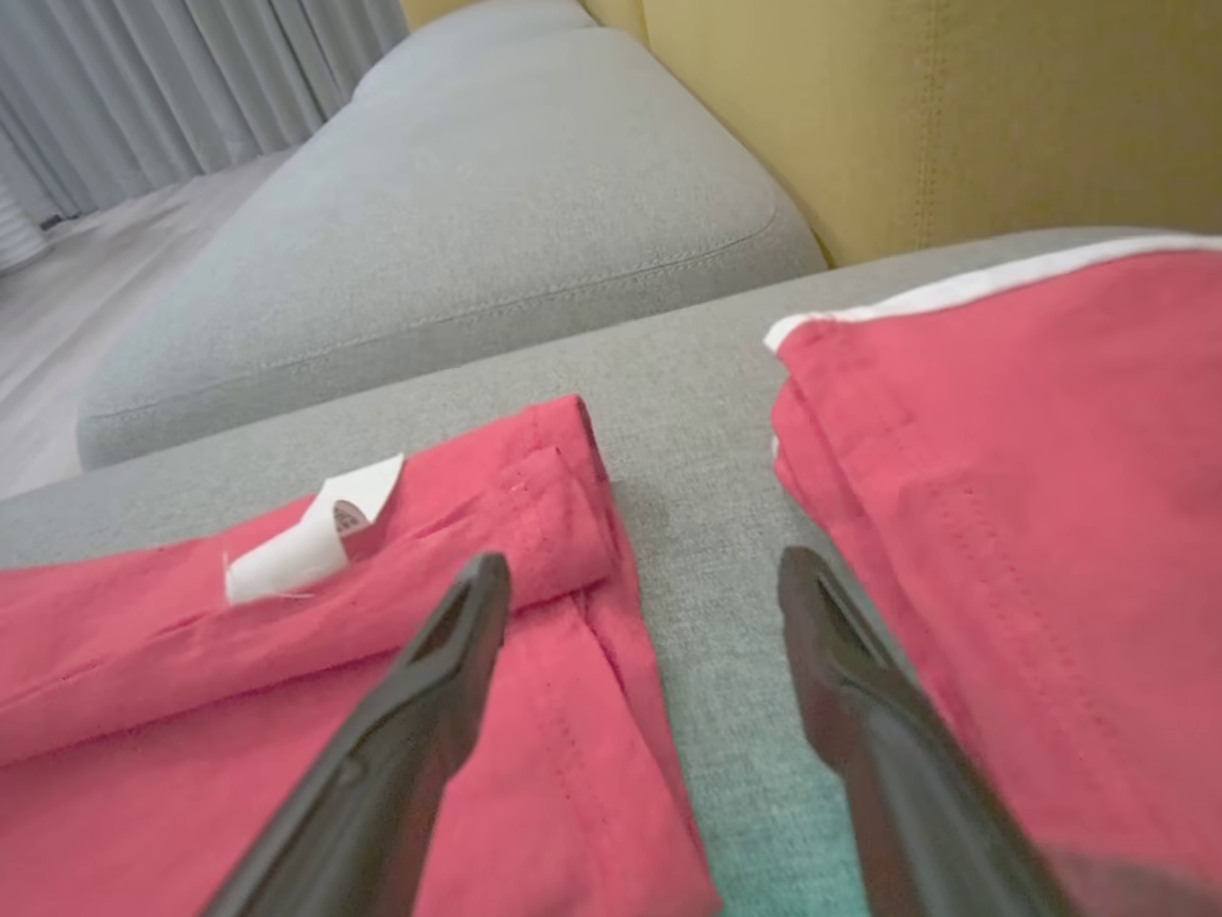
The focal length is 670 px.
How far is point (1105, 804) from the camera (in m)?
0.084
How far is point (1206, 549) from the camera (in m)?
0.096
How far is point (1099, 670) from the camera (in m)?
0.092
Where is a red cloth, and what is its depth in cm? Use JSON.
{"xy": [54, 726], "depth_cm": 14.1}
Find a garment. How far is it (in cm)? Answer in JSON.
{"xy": [1141, 442], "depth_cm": 11.1}
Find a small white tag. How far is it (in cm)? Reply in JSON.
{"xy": [300, 557], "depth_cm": 14.7}
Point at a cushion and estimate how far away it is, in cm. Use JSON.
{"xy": [672, 375], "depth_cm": 23.8}
